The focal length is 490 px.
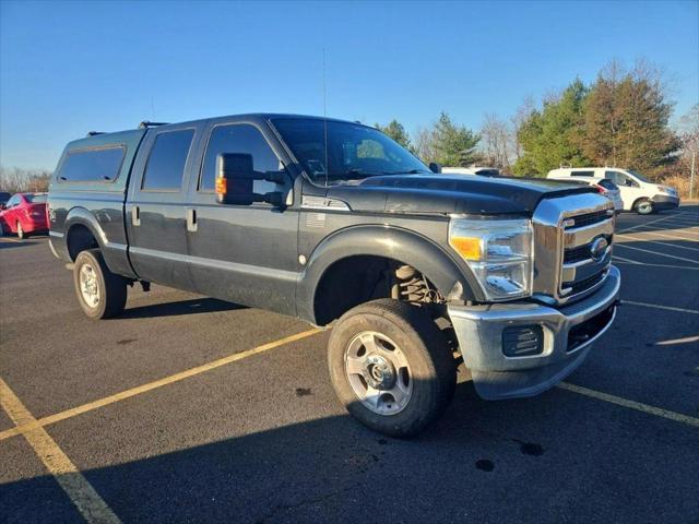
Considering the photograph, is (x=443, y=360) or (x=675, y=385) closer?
(x=443, y=360)

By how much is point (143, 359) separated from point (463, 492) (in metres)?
3.16

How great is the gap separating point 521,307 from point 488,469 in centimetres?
92

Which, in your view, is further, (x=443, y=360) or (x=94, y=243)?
(x=94, y=243)

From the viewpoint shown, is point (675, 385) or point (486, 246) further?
point (675, 385)

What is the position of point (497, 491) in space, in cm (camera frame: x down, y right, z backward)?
(118, 76, -250)

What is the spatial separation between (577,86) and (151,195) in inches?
1746

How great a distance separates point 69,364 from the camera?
14.4ft

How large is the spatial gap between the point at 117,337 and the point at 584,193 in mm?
4582

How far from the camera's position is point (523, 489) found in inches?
98.8

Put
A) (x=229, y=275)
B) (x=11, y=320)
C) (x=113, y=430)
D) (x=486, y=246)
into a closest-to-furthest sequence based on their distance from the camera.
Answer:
(x=486, y=246)
(x=113, y=430)
(x=229, y=275)
(x=11, y=320)

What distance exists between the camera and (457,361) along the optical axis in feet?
10.8

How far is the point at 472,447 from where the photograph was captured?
2928 mm

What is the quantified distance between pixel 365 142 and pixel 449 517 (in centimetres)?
307

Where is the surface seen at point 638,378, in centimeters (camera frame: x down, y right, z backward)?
(92, 228, -383)

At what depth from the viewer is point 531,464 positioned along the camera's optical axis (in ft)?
8.98

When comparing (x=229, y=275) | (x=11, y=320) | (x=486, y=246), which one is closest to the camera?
(x=486, y=246)

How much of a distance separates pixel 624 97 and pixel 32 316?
41632 mm

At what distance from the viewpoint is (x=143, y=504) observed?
2.44m

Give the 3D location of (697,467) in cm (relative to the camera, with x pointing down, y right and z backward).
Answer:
(113, 190, -266)

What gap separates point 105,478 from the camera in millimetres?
2664

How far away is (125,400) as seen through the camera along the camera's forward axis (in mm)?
3635

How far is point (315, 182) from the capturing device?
11.3 feet
